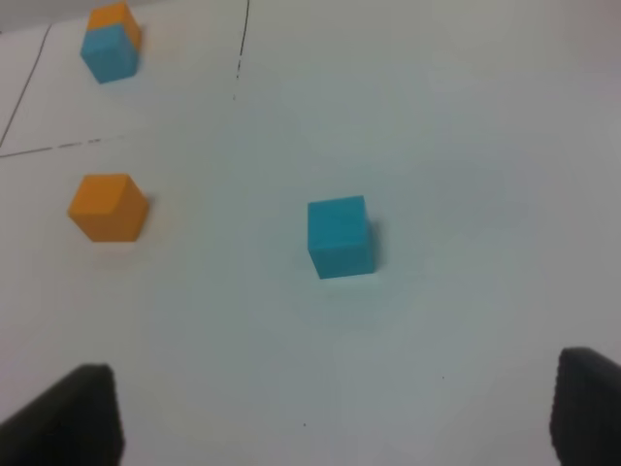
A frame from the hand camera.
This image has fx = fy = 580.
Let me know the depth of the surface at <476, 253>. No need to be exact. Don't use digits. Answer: forty-one centimetres
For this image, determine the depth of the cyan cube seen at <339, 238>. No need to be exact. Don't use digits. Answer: thirty-nine centimetres
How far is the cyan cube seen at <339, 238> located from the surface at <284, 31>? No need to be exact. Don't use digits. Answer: thirty-two centimetres
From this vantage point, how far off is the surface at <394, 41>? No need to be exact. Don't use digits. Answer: fifty-eight centimetres
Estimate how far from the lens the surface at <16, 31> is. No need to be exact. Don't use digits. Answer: seventy-two centimetres
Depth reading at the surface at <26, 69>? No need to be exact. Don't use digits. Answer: sixty-six centimetres
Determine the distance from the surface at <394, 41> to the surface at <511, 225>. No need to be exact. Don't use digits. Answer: twenty-five centimetres
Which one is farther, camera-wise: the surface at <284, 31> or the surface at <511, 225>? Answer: the surface at <284, 31>
